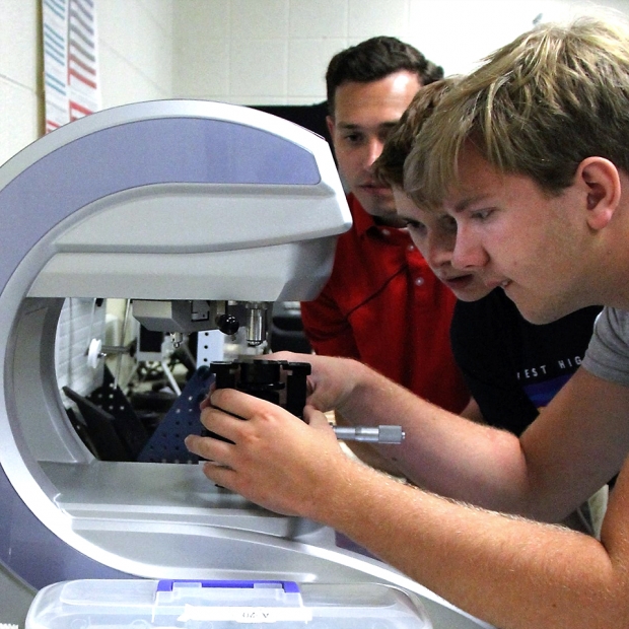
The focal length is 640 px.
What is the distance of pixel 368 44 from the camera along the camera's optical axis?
4.24ft

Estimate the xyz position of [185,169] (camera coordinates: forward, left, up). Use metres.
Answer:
(0.51, 0.10, 0.11)

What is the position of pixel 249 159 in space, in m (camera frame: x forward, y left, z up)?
(0.51, 0.05, 0.12)

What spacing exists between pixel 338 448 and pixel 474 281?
15.6 inches

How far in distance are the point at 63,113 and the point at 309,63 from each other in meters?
1.42

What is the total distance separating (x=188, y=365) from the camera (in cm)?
166

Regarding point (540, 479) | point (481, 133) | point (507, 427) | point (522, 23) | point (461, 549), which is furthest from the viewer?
point (522, 23)

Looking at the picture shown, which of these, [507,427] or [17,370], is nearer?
[17,370]

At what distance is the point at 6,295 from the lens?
0.54 meters

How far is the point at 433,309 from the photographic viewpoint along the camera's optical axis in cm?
126

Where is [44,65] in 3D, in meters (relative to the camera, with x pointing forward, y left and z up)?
(1.09, 0.46, 0.42)

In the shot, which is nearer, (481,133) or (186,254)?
(186,254)

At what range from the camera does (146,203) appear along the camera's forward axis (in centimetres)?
52

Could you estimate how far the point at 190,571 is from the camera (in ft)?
1.77

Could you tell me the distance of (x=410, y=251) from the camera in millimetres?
1276

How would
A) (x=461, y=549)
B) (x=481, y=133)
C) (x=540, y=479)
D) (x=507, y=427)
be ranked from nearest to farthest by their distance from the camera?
(x=461, y=549) < (x=481, y=133) < (x=540, y=479) < (x=507, y=427)

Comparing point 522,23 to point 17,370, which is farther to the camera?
point 522,23

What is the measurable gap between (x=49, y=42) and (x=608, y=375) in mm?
1024

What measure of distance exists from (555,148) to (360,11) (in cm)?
205

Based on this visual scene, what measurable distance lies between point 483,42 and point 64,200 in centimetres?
224

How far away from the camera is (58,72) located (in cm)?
115

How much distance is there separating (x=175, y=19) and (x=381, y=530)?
7.62 feet

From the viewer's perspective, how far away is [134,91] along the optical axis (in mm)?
1865
